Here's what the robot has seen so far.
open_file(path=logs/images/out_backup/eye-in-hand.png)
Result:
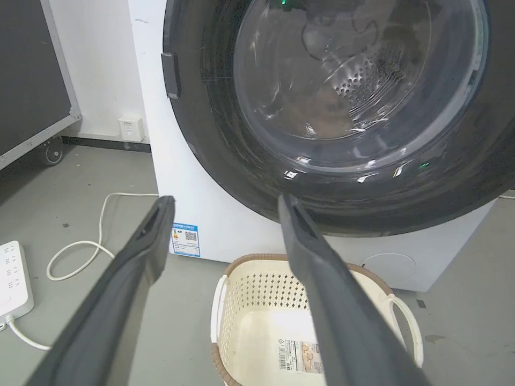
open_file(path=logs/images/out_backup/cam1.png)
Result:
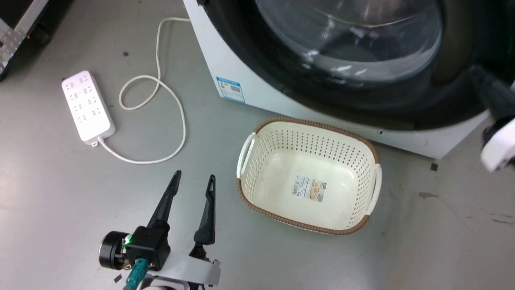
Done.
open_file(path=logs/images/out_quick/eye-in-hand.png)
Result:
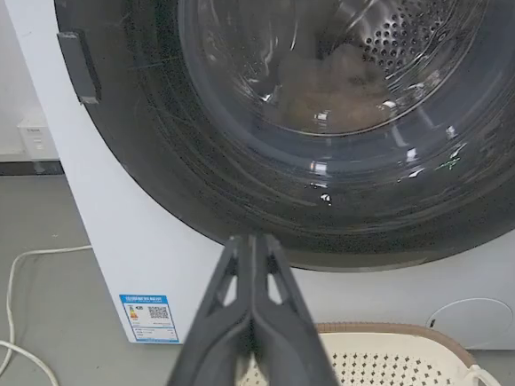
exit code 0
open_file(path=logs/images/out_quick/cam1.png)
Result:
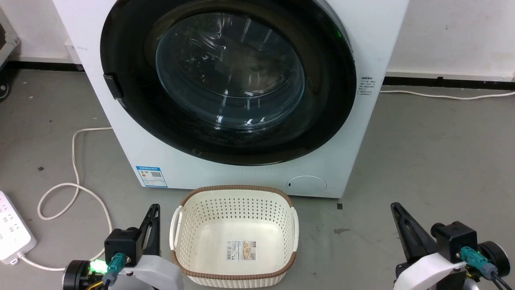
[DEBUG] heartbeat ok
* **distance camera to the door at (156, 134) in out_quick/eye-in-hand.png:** 42.0 centimetres
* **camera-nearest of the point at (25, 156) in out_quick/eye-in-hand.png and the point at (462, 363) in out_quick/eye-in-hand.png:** the point at (462, 363) in out_quick/eye-in-hand.png
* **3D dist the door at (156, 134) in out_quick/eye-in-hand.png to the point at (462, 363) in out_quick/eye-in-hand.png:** 41.6 centimetres
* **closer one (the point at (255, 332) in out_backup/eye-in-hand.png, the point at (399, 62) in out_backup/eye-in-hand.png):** the point at (399, 62) in out_backup/eye-in-hand.png
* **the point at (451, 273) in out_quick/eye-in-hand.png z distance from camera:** 53.1 centimetres
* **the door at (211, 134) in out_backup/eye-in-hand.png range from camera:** 41.1 centimetres
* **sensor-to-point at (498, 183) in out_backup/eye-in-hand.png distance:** 37.4 centimetres
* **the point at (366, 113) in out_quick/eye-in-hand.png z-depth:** 45.6 centimetres
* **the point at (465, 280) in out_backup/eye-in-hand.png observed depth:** 69.8 centimetres
